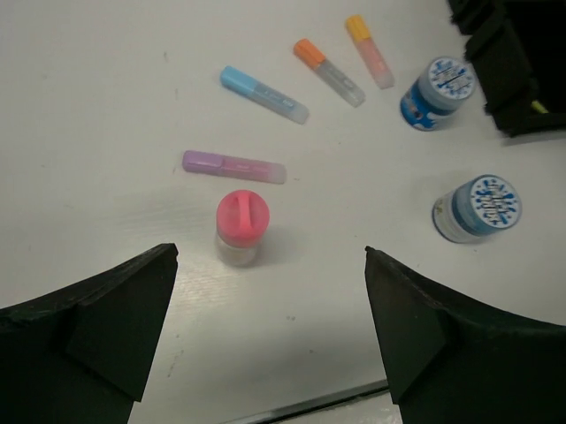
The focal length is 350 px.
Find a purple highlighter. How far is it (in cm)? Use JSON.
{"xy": [199, 162], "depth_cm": 38.9}
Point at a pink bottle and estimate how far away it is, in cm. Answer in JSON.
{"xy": [242, 212], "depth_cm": 26.1}
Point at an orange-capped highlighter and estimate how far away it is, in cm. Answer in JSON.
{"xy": [303, 49], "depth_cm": 45.8}
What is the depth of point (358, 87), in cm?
47.1
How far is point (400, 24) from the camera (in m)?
0.514
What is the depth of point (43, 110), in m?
0.394
